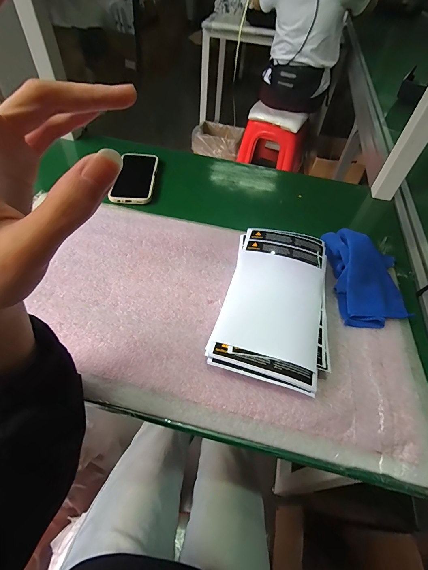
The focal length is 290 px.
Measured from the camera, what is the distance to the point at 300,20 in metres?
1.260

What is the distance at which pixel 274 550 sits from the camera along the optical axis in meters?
0.780

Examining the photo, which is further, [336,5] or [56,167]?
[336,5]

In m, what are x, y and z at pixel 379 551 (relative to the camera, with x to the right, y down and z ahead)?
(0.384, 0.622, 0.679)

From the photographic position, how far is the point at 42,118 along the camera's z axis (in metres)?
0.143

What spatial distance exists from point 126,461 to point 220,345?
1.081 ft

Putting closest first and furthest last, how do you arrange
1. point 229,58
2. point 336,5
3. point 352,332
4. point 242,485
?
point 352,332, point 242,485, point 336,5, point 229,58

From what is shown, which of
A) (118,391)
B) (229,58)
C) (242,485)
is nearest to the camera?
(118,391)

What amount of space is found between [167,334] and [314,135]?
5.835 feet

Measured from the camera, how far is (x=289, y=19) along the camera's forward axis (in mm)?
1284

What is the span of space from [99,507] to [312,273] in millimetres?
498

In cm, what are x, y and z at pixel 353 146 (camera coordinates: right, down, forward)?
(53.4, -53.2, 111.9)

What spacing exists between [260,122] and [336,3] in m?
0.522

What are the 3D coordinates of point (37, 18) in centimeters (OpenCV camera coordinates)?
(-33.1, -50.2, 54.9)

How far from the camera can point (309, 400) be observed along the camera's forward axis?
13.71 inches

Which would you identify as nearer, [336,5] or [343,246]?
[343,246]

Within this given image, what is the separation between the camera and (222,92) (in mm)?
2191

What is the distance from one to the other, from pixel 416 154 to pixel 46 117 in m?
0.652

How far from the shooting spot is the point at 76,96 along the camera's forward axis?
142 mm

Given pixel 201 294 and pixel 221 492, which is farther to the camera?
pixel 221 492

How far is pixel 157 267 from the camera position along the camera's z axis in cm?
46.6

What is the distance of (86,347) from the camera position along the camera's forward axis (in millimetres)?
366

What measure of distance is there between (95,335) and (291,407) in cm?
25.5
